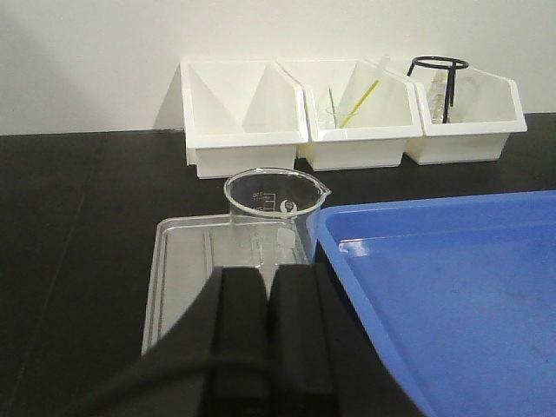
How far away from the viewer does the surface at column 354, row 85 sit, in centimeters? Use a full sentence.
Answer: The range from the camera to the surface at column 354, row 85 is 73.2cm.
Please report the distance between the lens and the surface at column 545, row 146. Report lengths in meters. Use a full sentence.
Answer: The range from the camera to the surface at column 545, row 146 is 0.700m.
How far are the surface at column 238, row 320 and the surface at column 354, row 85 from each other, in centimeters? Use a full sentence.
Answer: The actual distance between the surface at column 238, row 320 and the surface at column 354, row 85 is close to 69.3cm.
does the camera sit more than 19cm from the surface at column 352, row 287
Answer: Yes.
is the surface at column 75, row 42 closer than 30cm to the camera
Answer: No.
